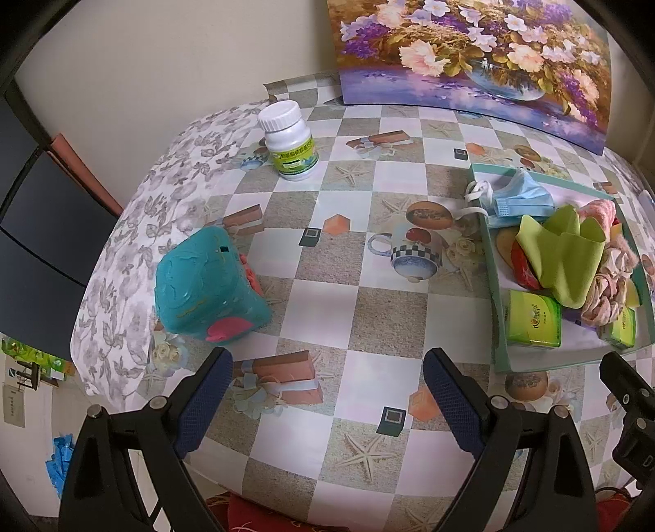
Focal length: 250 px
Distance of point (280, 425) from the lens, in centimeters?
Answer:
Around 19.8 centimeters.
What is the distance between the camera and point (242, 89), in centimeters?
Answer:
Around 47.8 centimeters.
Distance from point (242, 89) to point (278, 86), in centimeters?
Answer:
Around 14.0 centimeters.
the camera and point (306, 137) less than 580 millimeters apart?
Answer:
Yes.
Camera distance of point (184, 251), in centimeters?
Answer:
Around 18.9 centimeters.
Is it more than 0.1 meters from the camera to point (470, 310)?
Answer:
Yes.
